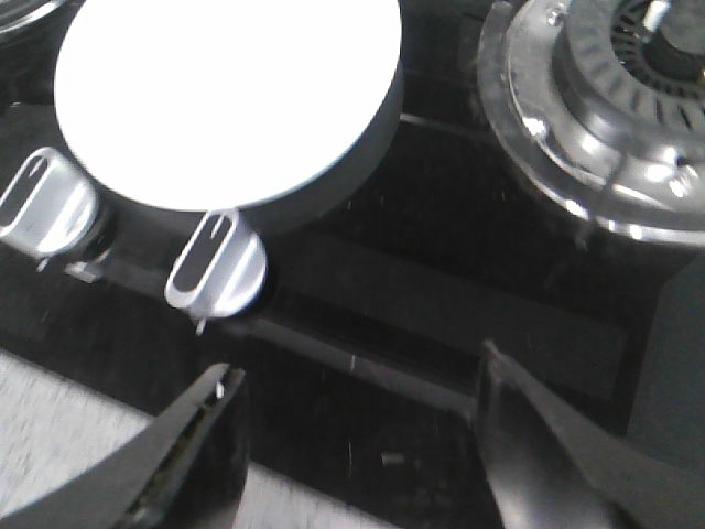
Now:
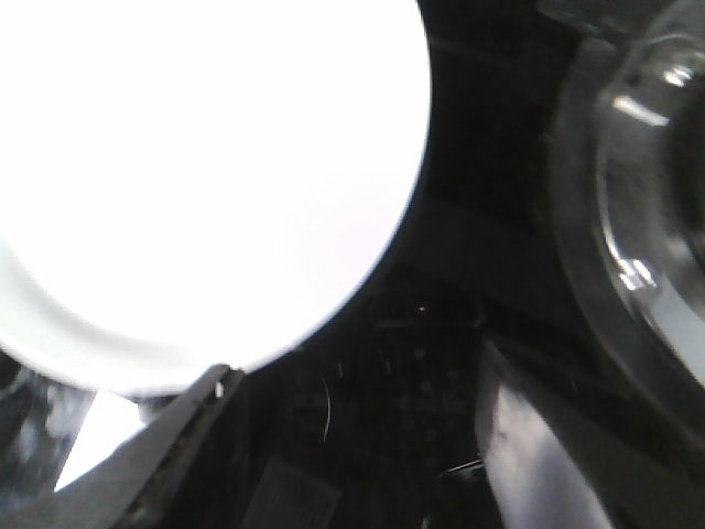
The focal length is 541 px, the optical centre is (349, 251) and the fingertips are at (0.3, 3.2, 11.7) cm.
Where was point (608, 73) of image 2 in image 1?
[508, 19]
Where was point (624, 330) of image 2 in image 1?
[529, 151]
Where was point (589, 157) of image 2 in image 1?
[502, 62]
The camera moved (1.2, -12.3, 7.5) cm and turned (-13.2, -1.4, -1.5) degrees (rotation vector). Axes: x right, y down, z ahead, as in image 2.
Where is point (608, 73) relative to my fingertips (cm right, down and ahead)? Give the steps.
Same point in image 1: (508, 19)
Lens distortion: small
With the camera's turn undone = (508, 19) rotated by (13.2, 1.4, 1.5) degrees = (555, -145)
Shift in y = -145 - 73 = -218 px
Pixels from centre = -145 - 251 = -396 px
Depth = (focal length × move down - pixels from centre × move ahead) / shift = (541 × (-12.3) - (-396) × 7.5) / (-218) = (-6654.3 - (-2970)) / (-218) = -3684.3 / (-218) = 16.9 cm
Right of the camera = (x - centre x) × depth / focal length = (608 - 349) × 16.9 / 541 = 8.1 cm
Down from the camera = (y - centre y) × depth / focal length = (73 - 251) × 16.9 / 541 = -5.6 cm
Offset = (right, down, depth) - fingertips = (8.1, -5.6, 16.9) - (0.3, 3.2, 11.7) = (7.8, -8.8, 5.2) cm
Is that point where the fingertips would close? no
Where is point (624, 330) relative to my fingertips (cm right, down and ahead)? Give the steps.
Same point in image 1: (529, 151)
Lens distortion: small
With the camera's turn undone = (529, 151) rotated by (13.2, 1.4, 1.5) degrees = (562, 18)
Shift in y = 18 - 330 = -312 px
Pixels from centre = 18 - 251 = -233 px
Depth = (focal length × move down - pixels from centre × move ahead) / shift = (541 × (-12.3) - (-233) × 7.5) / (-312) = (-6654.3 - (-1747.5)) / (-312) = -4906.8 / (-312) = 15.7 cm
Right of the camera = (x - centre x) × depth / focal length = (624 - 349) × 15.7 / 541 = 8.0 cm
Down from the camera = (y - centre y) × depth / focal length = (330 - 251) × 15.7 / 541 = 2.3 cm
Offset = (right, down, depth) - fingertips = (8.0, 2.3, 15.7) - (0.3, 3.2, 11.7) = (7.7, -0.9, 4.0) cm
Is that point where the fingertips would close? no
